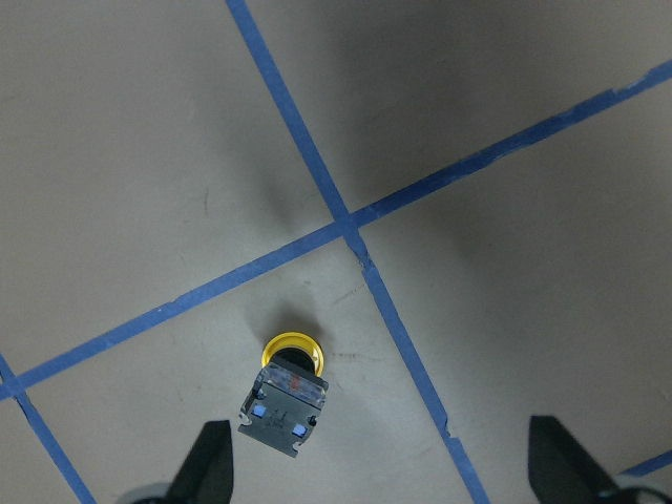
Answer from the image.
The estimated depth of the spot at (79, 33) from the camera is 27.8 centimeters.
The distance between the lens and the spot at (596, 237) is 30.2 centimeters.
The spot at (294, 254) lies at roughly 30.2 centimeters from the camera.
The spot at (294, 254) lies at a distance from the spot at (596, 237) of about 18.8 centimeters.
The depth of the spot at (391, 38) is 28.1 centimeters.
